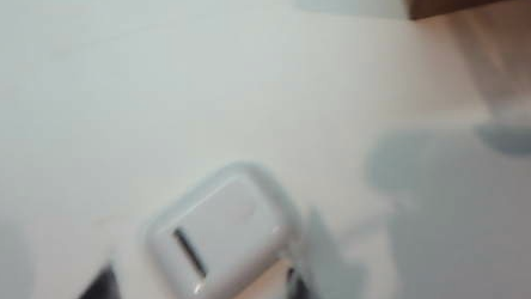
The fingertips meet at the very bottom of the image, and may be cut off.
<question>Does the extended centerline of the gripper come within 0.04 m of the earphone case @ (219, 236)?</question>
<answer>No.</answer>
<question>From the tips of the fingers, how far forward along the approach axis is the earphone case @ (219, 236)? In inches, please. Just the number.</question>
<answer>4</answer>
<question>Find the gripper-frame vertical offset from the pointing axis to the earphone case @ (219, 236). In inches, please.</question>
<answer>down by 3</answer>
